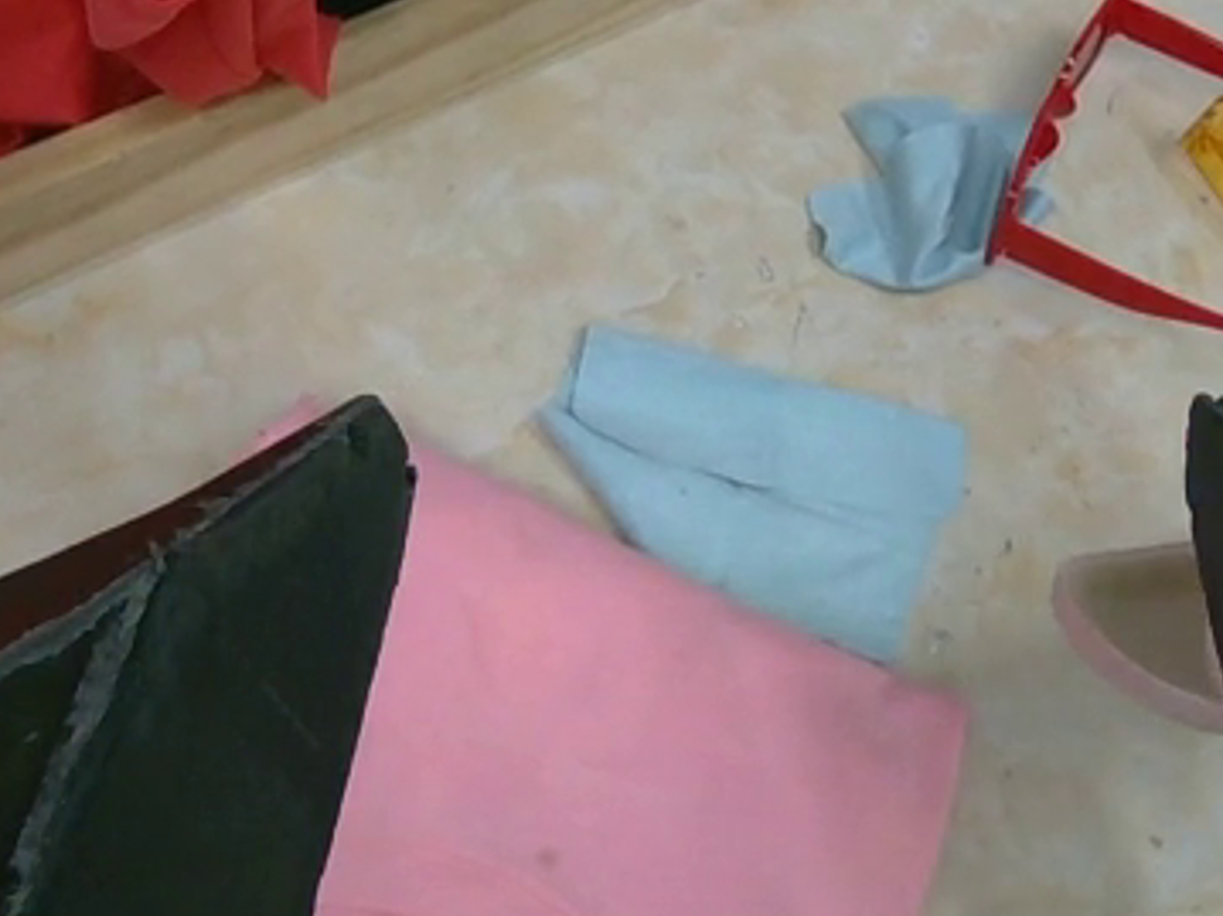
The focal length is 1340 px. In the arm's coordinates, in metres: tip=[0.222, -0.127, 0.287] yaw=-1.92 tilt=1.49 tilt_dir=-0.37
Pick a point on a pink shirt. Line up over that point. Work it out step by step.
Pink shirt: pixel (642, 829)
Where the gripper would land: (611, 871)
Offset right in the picture ≈ 0.008 m
Offset up in the picture ≈ 0.011 m
Picture right, in the arm's axes = (cos(yaw), sin(yaw)) = (cos(-1.92), sin(-1.92)) = (-0.342, -0.940)
Picture up, in the arm's axes = (-sin(yaw), cos(yaw)) = (0.940, -0.342)
Move = offset right * picture right + offset up * picture up = 0.008 * (-0.342, -0.940) + 0.011 * (0.940, -0.342) = (0.008, -0.011) m
New position = tip + move = (0.222, -0.127) + (0.008, -0.011) = (0.230, -0.138) m
Length of the move = sqrt(0.008^2 + (-0.011)^2) = 0.014 m
Lined up before the move (within 0.02 m)? 0.014 < 0.02, so yes
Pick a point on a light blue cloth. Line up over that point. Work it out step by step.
Light blue cloth: pixel (798, 495)
Where the gripper would land: (611, 871)
Offset right in the picture ≈ 0.053 m
Offset up in the picture ≈ 0.123 m
Picture right, in the arm's axes = (cos(yaw), sin(yaw)) = (cos(-1.92), sin(-1.92)) = (-0.342, -0.940)
Picture up, in the arm's axes = (-sin(yaw), cos(yaw)) = (0.940, -0.342)
Move = offset right * picture right + offset up * picture up = 0.053 * (-0.342, -0.940) + 0.123 * (0.940, -0.342) = (0.097, -0.092) m
New position = tip + move = (0.222, -0.127) + (0.097, -0.092) = (0.319, -0.219) m
Length of the move = sqrt(0.097^2 + (-0.092)^2) = 0.134 m
Lined up before the move (within 0.02 m)? 0.134 >= 0.02, so no
